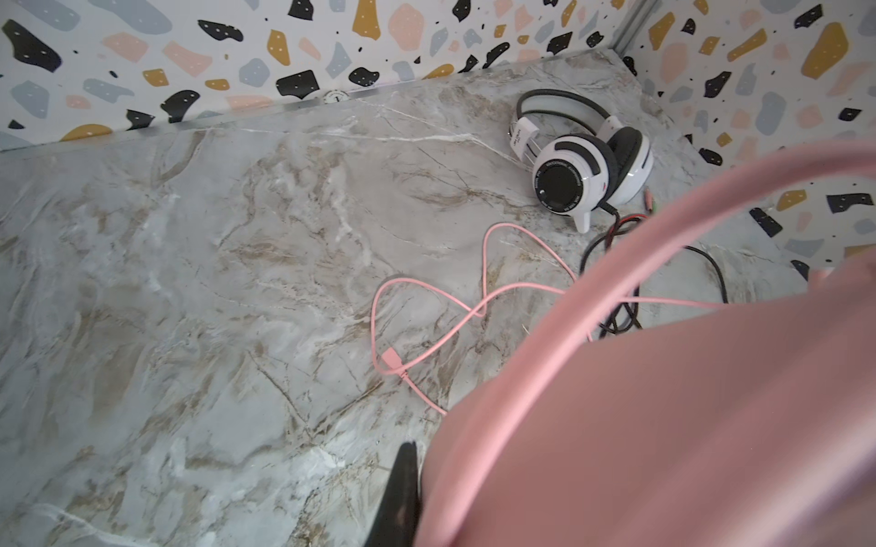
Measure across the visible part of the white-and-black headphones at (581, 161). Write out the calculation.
Actual size ≈ 19.5 cm
Endpoints: (514, 114), (632, 197)
Size in pixels = √((632 − 514)² + (197 − 114)²) = 144 px
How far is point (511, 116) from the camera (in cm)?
50.7
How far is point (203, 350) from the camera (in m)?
0.31
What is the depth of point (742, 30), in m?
0.52
